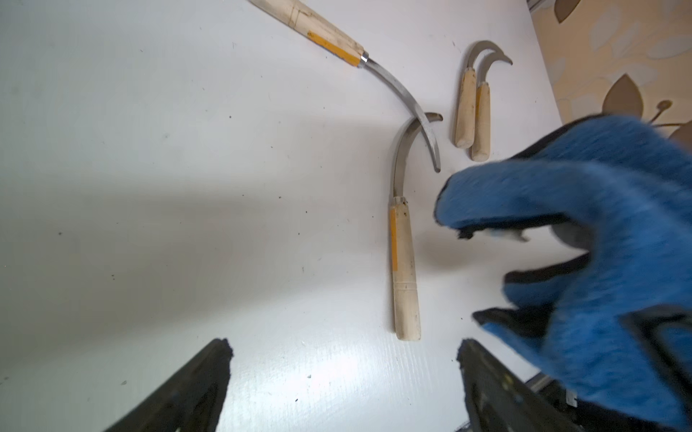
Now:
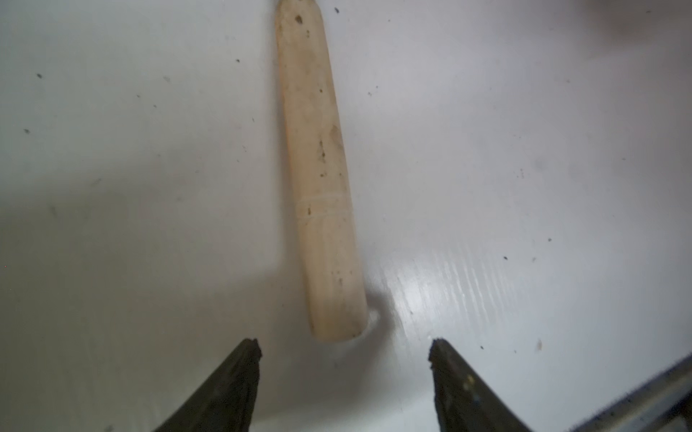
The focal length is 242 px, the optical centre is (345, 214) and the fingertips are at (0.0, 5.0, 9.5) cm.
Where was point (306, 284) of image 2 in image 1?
[400, 315]
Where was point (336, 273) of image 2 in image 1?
[414, 312]
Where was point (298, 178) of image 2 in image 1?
[397, 274]
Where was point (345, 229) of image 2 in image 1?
[412, 297]
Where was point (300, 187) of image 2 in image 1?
[402, 276]
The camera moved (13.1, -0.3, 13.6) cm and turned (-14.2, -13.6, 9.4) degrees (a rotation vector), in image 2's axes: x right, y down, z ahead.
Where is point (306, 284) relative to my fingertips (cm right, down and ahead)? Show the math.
Match in image 1: (400, 315)
Lens distortion: small
Without the rotation = (400, 315) rotated by (14.2, 13.6, -9.4) degrees = (471, 241)
Parallax in x = 471 - 306 = 165 px
Pixels from centre = 471 - 345 = 126 px
Depth = (focal length · move right - pixels from centre · move ahead) / parallax = (242 · 13.1 - 126 · 13.6) / 165 = (3170.2 - 1713.6) / 165 = 1456.6 / 165 = 8.8 cm
Right of the camera ≈ -1.4 cm
Down from the camera ≈ 2.4 cm
Offset = (right, down, depth) - fingertips = (-1.4, 2.4, 8.8) - (0.0, 5.0, 9.5) = (-1.4, -2.6, -0.7) cm
If I closed now, would that point be between the fingertips? no
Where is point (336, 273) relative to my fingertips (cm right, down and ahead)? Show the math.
Match in image 1: (414, 312)
Lens distortion: small
Without the rotation = (414, 312) rotated by (14.2, 13.6, -9.4) degrees = (487, 236)
Parallax in x = 487 - 336 = 151 px
Pixels from centre = 487 - 345 = 142 px
Depth = (focal length · move right - pixels from centre · move ahead) / parallax = (242 · 13.1 - 142 · 13.6) / 151 = (3170.2 - 1931.2) / 151 = 1239 / 151 = 8.2 cm
Right of the camera = (x - centre x) · depth / focal length = (336 - 345) · 8.2 / 242 = -0.3 cm
Down from the camera = (y - centre y) · depth / focal length = (273 - 214) · 8.2 / 242 = 2.0 cm
Offset = (right, down, depth) - fingertips = (-0.3, 2.0, 8.2) - (0.0, 5.0, 9.5) = (-0.3, -3.0, -1.3) cm
If I closed now, would that point be between the fingertips? no
